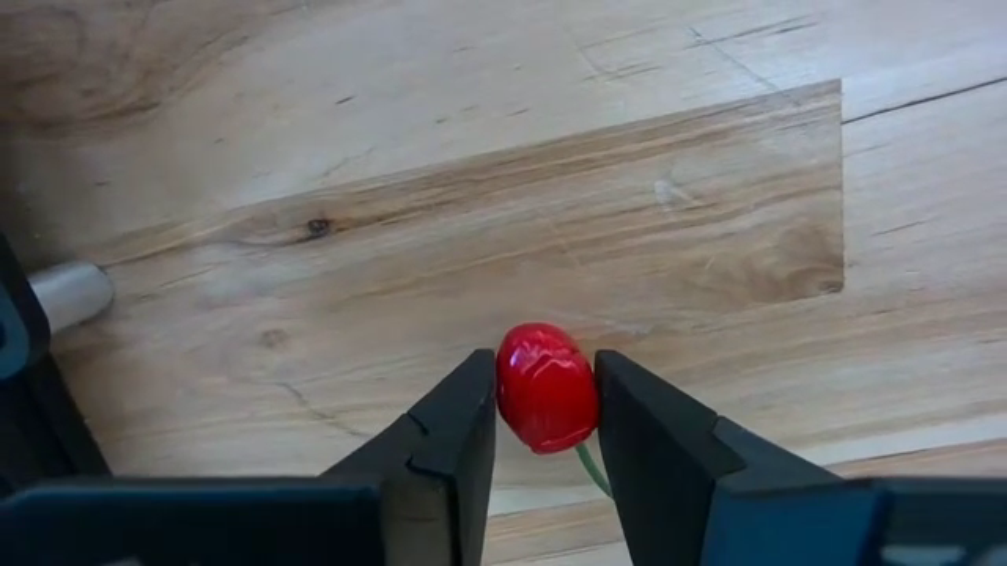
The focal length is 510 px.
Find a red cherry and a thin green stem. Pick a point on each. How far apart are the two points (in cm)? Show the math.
Red cherry: pixel (546, 393), depth ≈ 9.8 cm
Thin green stem: pixel (589, 464), depth ≈ 12.4 cm
Gap across the image ≈ 2.6 cm
Depth gap = 12.4 - 9.8 = 2.6 cm
Straight-line distance = √(gap across the image² + depth gap²) = √(2.6² + 2.6²) = 3.7 cm
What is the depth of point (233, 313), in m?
0.114
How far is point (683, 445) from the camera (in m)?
0.066
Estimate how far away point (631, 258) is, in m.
0.107
